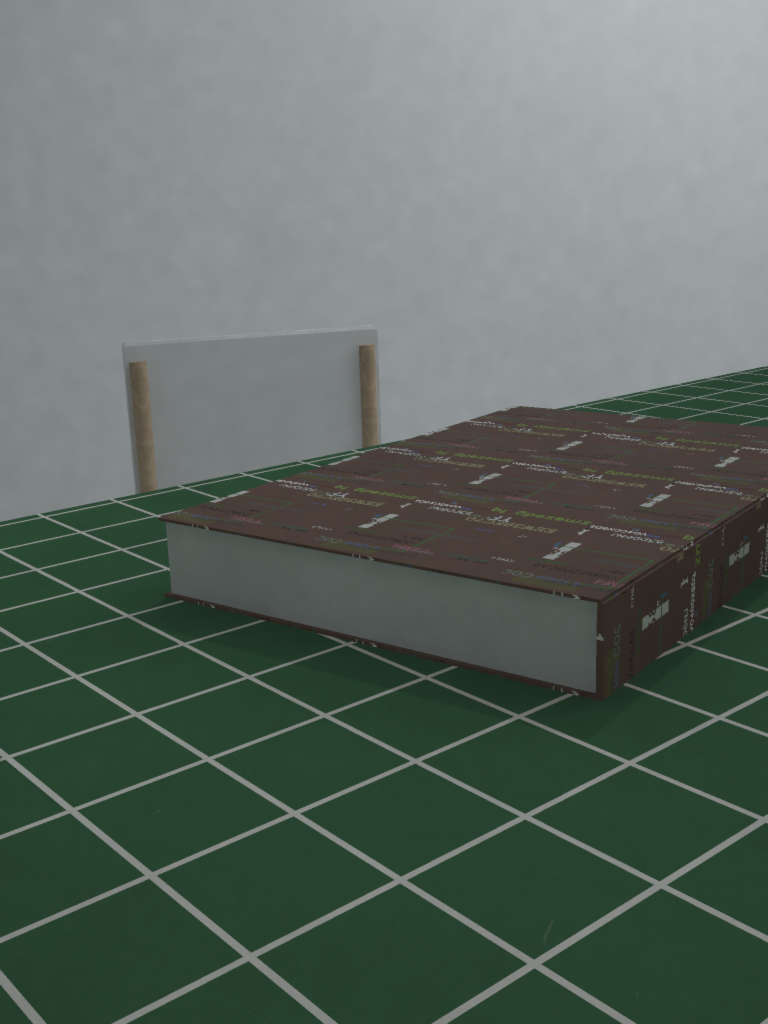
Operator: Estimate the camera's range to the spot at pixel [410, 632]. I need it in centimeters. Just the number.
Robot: 35.4
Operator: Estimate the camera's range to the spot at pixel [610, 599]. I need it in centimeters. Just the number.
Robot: 31.3
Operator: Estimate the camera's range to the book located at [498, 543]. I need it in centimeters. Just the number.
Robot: 36.3
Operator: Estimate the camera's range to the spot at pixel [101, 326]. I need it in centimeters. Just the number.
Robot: 246.6
